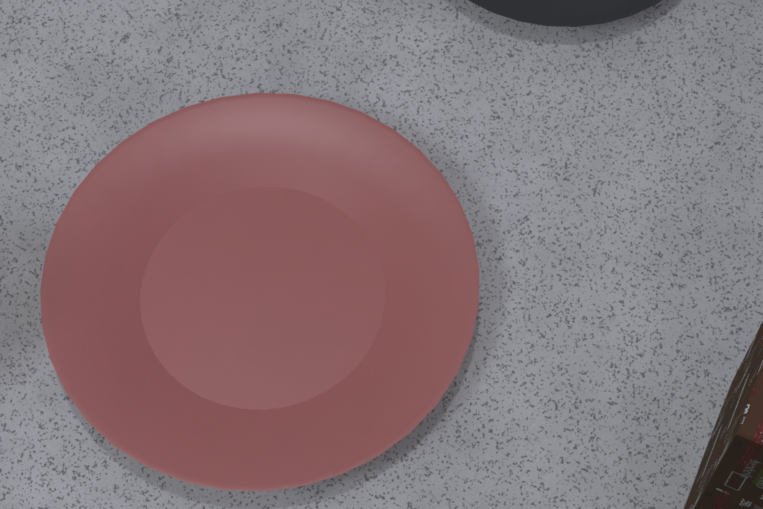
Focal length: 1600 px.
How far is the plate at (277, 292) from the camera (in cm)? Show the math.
True size ≈ 19.4 cm
Endpoints: (40, 292), (478, 292)
Size in pixels = 478 − 40 = 438 px
Depth = focal length × true size / size in pixels = 1600 × 19.4 / 438 = 70.9 cm
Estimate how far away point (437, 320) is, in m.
0.71
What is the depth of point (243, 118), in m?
0.75
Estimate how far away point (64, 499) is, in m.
0.69
